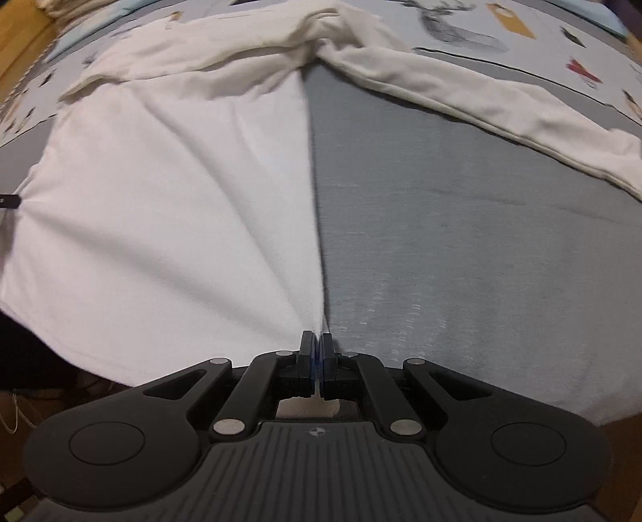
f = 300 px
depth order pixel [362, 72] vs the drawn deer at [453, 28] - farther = drawn deer at [453, 28]
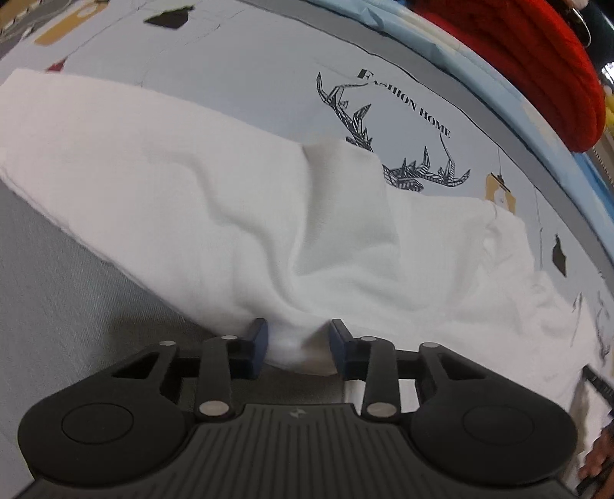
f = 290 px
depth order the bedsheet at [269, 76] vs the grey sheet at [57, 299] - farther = bedsheet
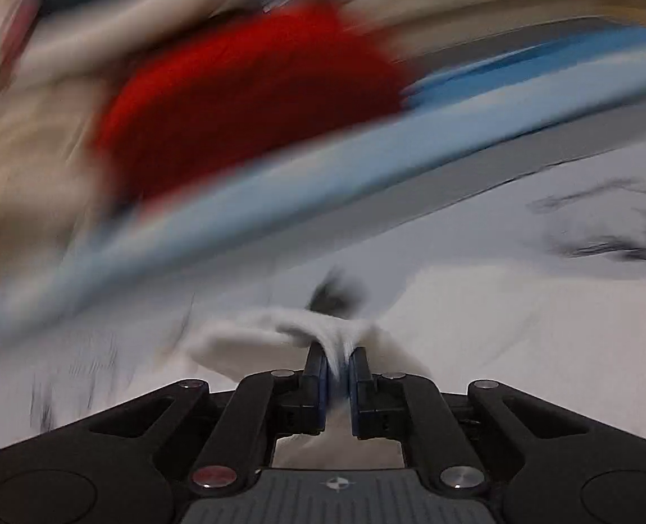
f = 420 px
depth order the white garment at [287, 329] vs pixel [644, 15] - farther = pixel [644, 15]
